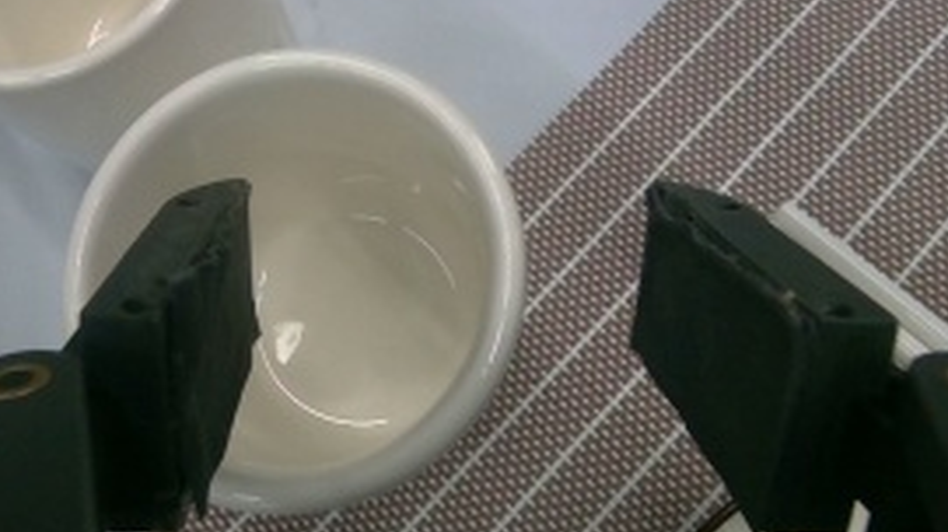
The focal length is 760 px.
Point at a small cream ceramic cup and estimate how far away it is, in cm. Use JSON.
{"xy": [302, 271], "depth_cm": 17.2}
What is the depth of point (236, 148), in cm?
12.3
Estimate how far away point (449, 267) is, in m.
0.168
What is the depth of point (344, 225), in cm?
17.3
